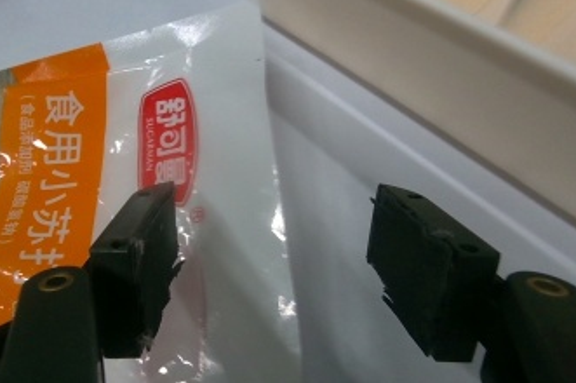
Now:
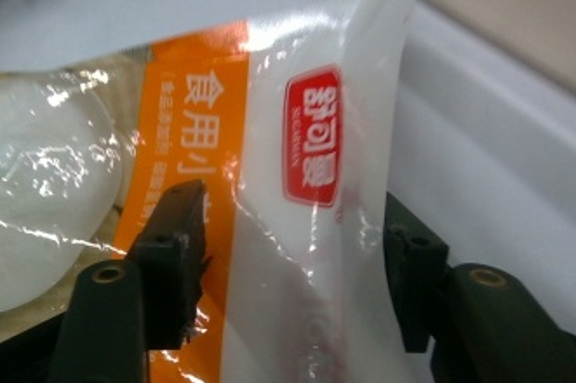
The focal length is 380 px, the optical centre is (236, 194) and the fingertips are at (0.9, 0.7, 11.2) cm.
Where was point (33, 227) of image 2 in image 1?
out of view
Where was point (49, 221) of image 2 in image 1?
out of view
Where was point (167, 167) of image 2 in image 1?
[31, 186]
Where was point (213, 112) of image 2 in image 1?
[74, 129]
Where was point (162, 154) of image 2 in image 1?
[26, 173]
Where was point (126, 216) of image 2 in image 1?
out of view
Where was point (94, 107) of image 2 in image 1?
out of view
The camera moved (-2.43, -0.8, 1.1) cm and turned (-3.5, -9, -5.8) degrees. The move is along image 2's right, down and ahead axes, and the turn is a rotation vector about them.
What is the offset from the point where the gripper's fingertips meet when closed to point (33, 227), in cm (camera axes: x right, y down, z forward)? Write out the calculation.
Match in image 1: out of view, so can't triangulate
Depth ≈ 11.6 cm
Right of the camera = (x - centre x) * depth / focal length = (33 - 236) * 11.6 / 380 = -6.2 cm
Down from the camera = (y - centre y) * depth / focal length = (227 - 194) * 11.6 / 380 = 1.0 cm
Offset = (right, down, depth) - fingertips = (-6.2, 1.0, 11.6) - (0.9, 0.7, 11.2) = (-7.1, 0.3, 0.4) cm
Between the fingers? no
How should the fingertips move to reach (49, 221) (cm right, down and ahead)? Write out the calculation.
Match in image 1: out of view, so can't triangulate
Depth ≈ 11.5 cm
Right of the camera = (x - centre x) * depth / focal length = (49 - 236) * 11.5 / 380 = -5.7 cm
Down from the camera = (y - centre y) * depth / focal length = (221 - 194) * 11.5 / 380 = 0.8 cm
Offset = (right, down, depth) - fingertips = (-5.7, 0.8, 11.5) - (0.9, 0.7, 11.2) = (-6.6, 0.1, 0.3) cm
Between the fingers? no
